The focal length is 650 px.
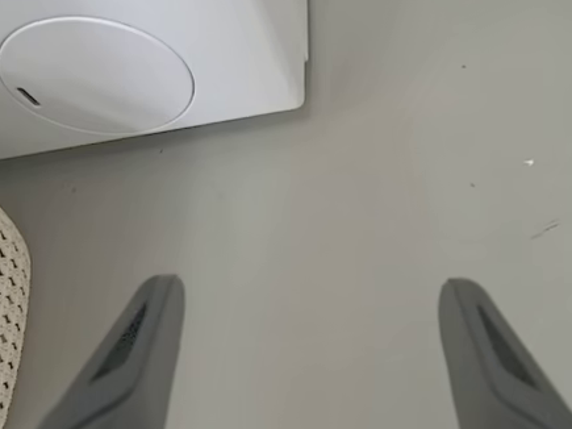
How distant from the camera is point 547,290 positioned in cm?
31.9

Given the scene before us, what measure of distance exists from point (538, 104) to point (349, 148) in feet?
0.35

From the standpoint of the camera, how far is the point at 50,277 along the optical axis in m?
0.40

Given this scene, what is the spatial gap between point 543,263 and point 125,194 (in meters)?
0.25

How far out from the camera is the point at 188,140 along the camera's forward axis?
414 millimetres

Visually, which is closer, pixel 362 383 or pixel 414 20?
pixel 362 383

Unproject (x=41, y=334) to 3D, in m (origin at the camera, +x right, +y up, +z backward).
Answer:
(-0.145, -0.071, -0.388)

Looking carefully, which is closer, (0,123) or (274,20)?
(274,20)

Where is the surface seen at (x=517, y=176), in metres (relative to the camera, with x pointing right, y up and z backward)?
(0.123, 0.020, -0.346)

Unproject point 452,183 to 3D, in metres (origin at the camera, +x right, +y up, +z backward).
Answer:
(0.091, 0.017, -0.355)

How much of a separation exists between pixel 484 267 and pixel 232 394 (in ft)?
0.48

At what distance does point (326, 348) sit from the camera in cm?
33.8

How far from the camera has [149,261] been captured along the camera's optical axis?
38.9 centimetres

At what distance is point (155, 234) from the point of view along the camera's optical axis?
1.293ft

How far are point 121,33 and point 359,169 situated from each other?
150 millimetres

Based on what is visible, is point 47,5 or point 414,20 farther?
point 414,20

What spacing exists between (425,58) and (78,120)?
212 mm

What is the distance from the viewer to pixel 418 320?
0.33 meters

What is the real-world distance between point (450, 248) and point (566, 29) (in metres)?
0.15

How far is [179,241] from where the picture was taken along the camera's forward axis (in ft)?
1.27

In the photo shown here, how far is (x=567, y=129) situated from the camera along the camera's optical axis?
1.144 ft
